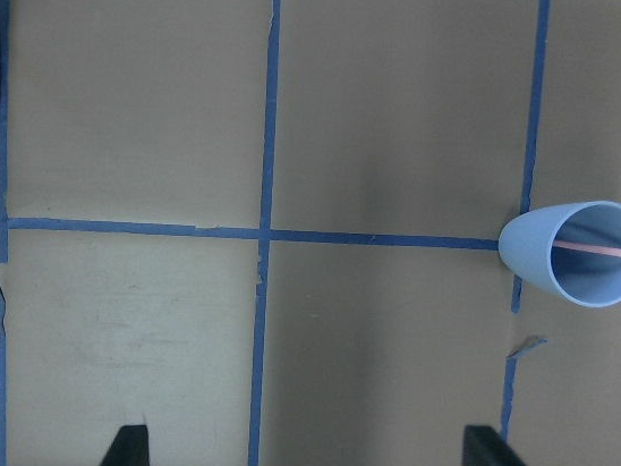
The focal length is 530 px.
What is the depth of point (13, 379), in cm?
49.2
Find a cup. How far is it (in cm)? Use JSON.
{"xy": [564, 255], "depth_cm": 47.8}
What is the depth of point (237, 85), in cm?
47.1
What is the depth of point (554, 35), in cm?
47.2
